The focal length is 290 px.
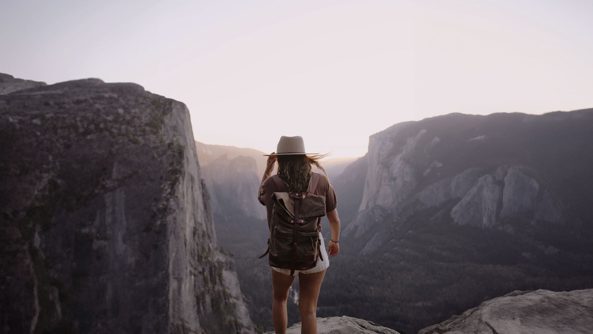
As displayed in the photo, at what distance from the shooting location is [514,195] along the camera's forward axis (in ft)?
218

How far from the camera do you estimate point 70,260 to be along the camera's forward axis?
16.5 m

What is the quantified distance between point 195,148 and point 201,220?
885cm

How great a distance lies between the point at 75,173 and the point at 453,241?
72654 millimetres

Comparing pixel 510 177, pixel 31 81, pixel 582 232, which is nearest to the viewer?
pixel 31 81

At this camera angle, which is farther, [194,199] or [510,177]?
[510,177]

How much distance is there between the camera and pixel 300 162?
4082mm

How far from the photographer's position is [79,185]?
17.7m

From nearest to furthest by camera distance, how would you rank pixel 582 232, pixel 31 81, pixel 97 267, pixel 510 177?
pixel 97 267 → pixel 31 81 → pixel 582 232 → pixel 510 177

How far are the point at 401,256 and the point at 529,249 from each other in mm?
24936

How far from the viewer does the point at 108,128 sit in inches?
780

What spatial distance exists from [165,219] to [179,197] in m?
2.07

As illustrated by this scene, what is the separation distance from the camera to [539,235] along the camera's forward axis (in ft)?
195

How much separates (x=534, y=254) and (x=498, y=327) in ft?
215

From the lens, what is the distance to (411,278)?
192 ft

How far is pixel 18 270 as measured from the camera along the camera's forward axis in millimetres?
15336

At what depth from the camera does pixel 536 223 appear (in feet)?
202

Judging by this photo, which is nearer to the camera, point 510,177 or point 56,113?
point 56,113

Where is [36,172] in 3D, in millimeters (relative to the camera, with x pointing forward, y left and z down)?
(17156, 15139, 297)

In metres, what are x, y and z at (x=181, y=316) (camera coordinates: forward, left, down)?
(18.30, 7.14, 9.31)

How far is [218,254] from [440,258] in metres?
52.0

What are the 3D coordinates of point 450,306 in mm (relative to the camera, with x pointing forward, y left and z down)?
(44875, -23532, 21177)

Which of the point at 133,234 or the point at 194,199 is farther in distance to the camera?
the point at 194,199
